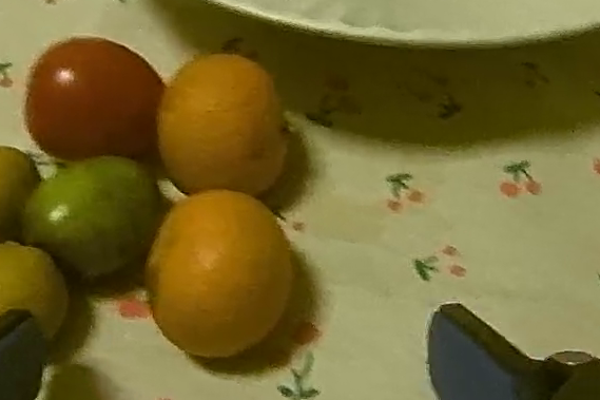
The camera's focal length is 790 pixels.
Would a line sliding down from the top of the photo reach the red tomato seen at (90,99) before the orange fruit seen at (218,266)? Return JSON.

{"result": "yes"}

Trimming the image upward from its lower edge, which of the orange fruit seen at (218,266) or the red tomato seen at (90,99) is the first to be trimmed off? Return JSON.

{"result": "the orange fruit"}

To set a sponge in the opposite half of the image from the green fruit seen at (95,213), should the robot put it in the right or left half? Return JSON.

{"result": "right"}

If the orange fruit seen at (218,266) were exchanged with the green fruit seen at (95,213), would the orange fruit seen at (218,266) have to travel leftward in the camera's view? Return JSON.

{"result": "yes"}

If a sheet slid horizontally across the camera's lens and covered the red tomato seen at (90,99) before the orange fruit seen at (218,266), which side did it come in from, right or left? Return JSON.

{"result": "left"}

